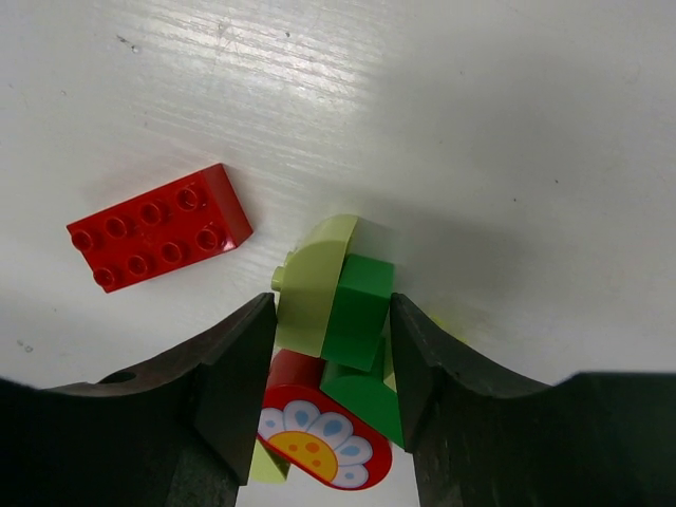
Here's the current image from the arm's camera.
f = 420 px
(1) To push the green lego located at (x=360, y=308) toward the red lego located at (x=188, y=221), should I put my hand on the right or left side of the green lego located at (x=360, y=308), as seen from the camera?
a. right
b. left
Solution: a
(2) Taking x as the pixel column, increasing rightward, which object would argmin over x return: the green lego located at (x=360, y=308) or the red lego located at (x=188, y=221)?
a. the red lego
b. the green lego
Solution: a
